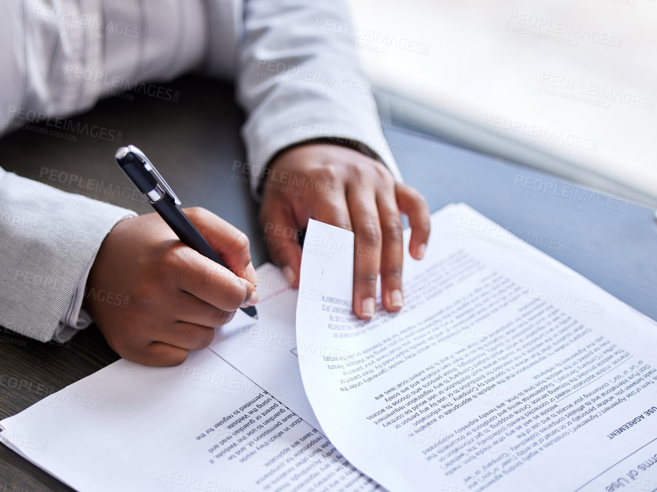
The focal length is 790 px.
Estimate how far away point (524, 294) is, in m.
0.52
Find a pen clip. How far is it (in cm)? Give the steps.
Location: (154, 173)
Edges: (131, 145), (177, 205)
Span in the image = sqrt((177 - 131)^2 + (205 - 145)^2) = 76 px
True span: about 4.1 cm
Distance = focal length * true span / span in the image = 790 * 4.1 / 76 = 42.6 cm
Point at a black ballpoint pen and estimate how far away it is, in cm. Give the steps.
Location: (166, 202)
Edges: (121, 147), (255, 318)
Span in the image = sqrt((255 - 121)^2 + (318 - 147)^2) = 217 px
True span: about 12.2 cm
Distance = focal length * true span / span in the image = 790 * 12.2 / 217 = 44.4 cm
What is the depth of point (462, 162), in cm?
64.6
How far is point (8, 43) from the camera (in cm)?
57.8
